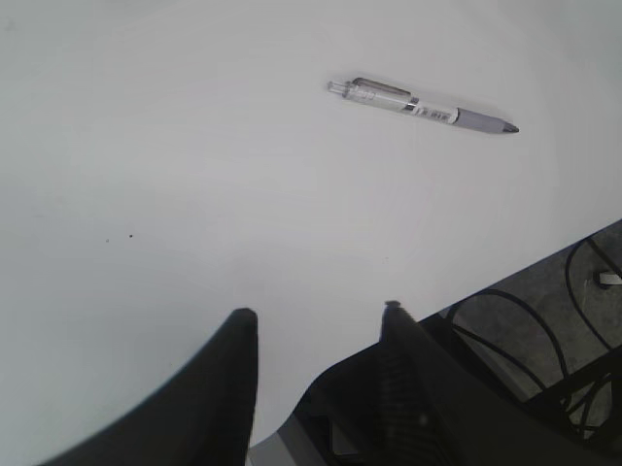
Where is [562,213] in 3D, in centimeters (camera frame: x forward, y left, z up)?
(38.1, -19.8, 0.3)

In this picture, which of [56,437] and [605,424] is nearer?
[56,437]

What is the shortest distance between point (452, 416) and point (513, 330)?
1300mm

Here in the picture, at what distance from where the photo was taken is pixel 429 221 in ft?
1.127

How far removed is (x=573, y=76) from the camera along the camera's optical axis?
379mm

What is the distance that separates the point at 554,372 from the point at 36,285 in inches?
53.20

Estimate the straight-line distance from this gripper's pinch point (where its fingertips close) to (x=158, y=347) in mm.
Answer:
199

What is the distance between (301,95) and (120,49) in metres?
0.111

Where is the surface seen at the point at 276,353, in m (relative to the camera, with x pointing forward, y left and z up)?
(0.312, 0.023, -0.089)

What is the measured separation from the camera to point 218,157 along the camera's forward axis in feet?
0.974

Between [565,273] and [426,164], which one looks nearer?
[426,164]

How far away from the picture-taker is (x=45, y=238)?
0.270 m

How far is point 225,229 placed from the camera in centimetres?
30.0

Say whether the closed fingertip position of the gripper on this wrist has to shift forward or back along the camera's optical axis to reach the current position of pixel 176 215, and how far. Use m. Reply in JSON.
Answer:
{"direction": "forward", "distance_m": 0.170}

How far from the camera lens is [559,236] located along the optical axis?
381 mm

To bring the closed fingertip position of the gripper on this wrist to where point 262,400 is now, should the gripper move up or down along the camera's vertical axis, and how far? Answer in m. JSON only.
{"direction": "down", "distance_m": 0.087}

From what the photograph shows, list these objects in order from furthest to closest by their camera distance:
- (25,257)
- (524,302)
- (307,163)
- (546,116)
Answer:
(524,302) > (546,116) > (307,163) > (25,257)

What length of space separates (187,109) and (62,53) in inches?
2.82

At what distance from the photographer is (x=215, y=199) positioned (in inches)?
11.69

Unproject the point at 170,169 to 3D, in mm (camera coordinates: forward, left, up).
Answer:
(289, 85, 29)

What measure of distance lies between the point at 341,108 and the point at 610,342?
1366mm

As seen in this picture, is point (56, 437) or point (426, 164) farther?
point (426, 164)

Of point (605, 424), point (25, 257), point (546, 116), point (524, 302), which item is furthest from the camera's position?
point (524, 302)

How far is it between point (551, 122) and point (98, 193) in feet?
1.079

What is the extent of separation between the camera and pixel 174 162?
0.289 metres

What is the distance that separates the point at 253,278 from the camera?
0.305 m

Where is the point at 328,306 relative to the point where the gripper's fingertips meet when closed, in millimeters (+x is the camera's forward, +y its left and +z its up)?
(201, -10, -28)
